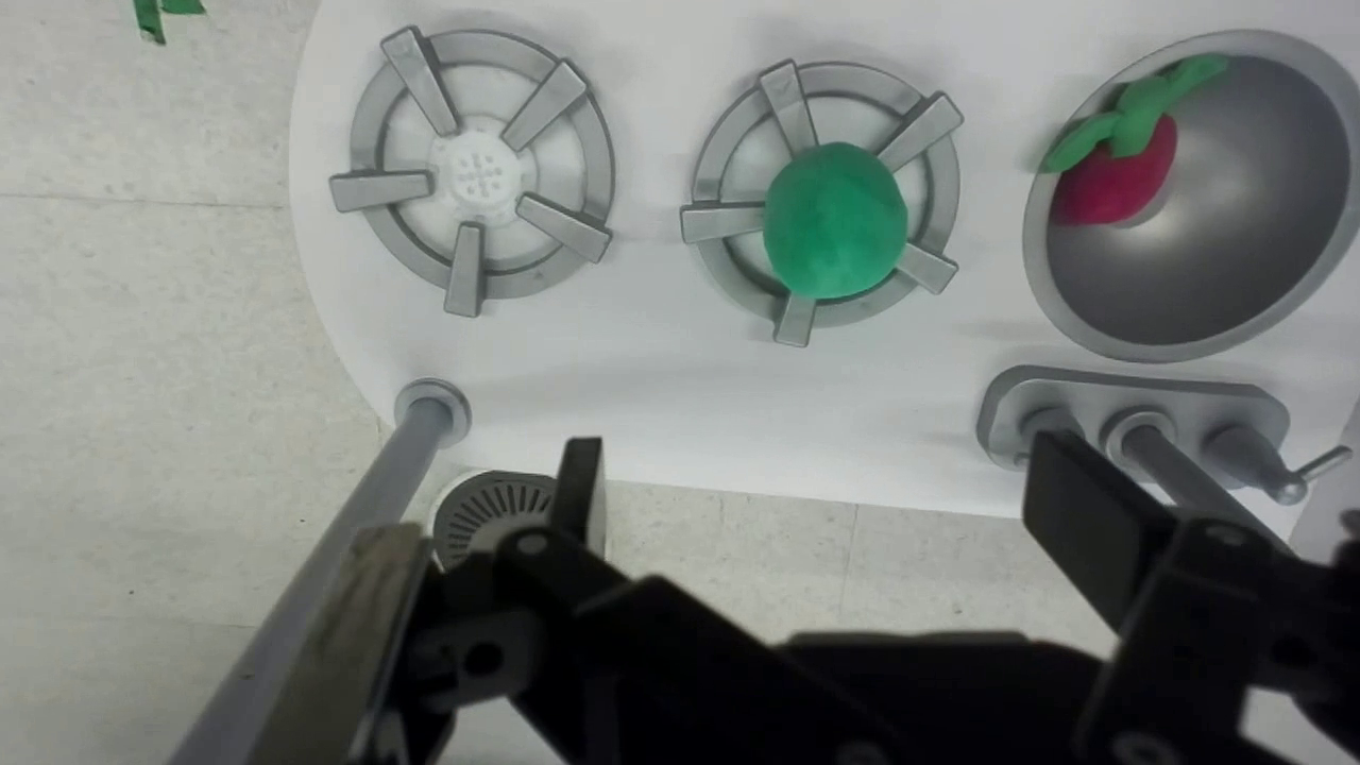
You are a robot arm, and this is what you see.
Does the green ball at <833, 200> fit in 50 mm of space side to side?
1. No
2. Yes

1.

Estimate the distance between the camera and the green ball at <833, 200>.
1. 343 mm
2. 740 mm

1.

